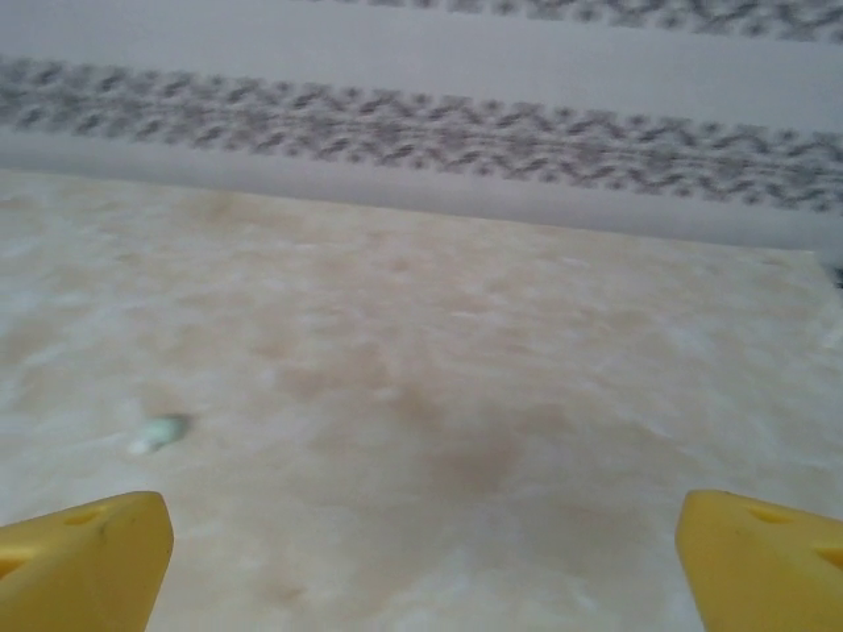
<question>how far forward along the gripper's pointing direction is the pale green earbud relative to the finger tips
(Unit: millimetres) Leave out the unit.</question>
<answer>180</answer>
<question>Is the tool tip left of the pale green earbud? (yes/no)</question>
<answer>no</answer>
